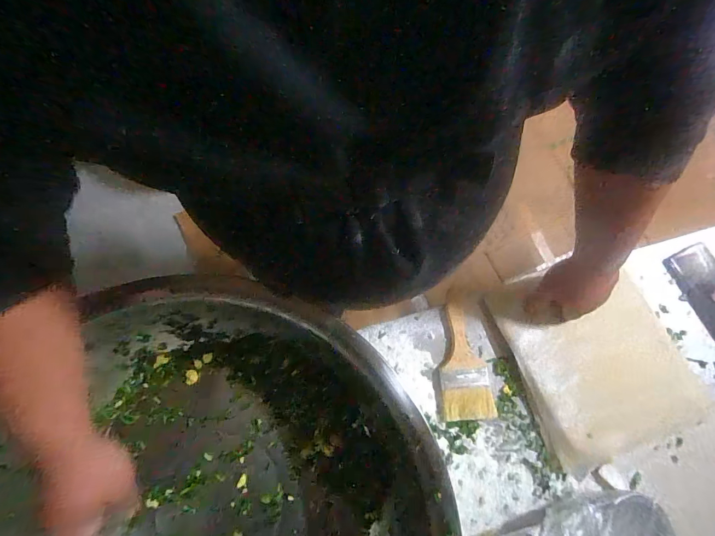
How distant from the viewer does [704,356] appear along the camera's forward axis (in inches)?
23.18

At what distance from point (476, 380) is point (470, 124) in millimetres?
371

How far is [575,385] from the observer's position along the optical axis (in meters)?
0.550

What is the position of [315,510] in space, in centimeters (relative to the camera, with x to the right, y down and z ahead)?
(-5.8, 33.9, 52.4)

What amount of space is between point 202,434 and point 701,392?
0.753m

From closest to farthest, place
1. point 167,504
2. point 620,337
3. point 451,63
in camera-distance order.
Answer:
1. point 451,63
2. point 167,504
3. point 620,337

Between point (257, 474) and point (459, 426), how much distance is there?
0.298 meters

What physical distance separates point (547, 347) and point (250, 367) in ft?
1.461

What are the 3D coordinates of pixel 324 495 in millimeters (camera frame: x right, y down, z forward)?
(-46, 318, 524)

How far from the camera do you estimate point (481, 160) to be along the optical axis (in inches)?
14.06

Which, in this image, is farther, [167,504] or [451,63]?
[167,504]

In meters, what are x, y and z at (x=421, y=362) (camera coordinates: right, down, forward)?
(0.098, 0.145, 0.574)

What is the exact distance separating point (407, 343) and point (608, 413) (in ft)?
0.984

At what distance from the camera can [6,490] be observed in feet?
1.565

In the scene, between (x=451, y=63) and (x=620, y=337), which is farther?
(x=620, y=337)

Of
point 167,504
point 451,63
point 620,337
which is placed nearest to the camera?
point 451,63

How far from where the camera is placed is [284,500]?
525 millimetres

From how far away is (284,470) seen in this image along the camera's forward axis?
52.9cm

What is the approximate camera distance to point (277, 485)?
525 millimetres

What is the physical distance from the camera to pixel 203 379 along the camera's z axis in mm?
556

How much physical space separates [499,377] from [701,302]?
1.194 ft

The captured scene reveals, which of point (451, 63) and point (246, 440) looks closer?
point (451, 63)

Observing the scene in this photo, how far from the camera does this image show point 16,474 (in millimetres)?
490
